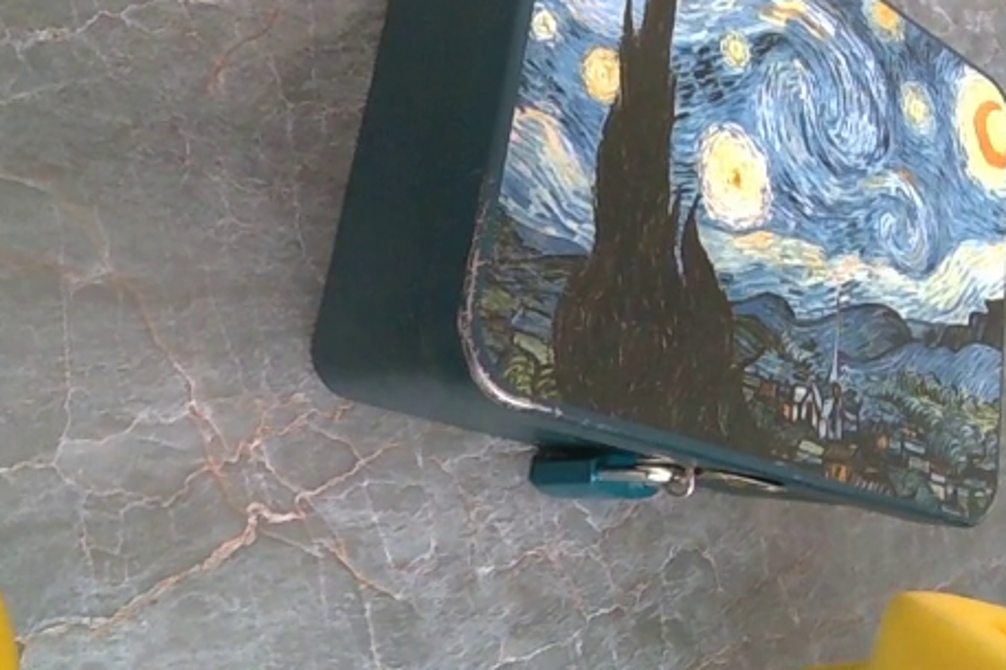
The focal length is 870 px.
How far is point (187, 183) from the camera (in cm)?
20.2
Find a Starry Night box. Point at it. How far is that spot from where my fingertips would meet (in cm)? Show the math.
Where the fingertips would meet: pixel (441, 631), depth ≈ 9.4 cm
Starry Night box: pixel (673, 227), depth ≈ 17.6 cm
Forward = object depth - fingertip depth = 17.6 - 9.4 = 8.2 cm
Right of the fingertips ≈ 4.8 cm
Down from the fingertips ≈ -5.2 cm
Distance = √(forward² + right² + down²) = √(8.2² + 4.8² + (-5.2)²) = 10.8 cm
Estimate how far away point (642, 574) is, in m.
0.261
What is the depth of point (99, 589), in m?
0.184
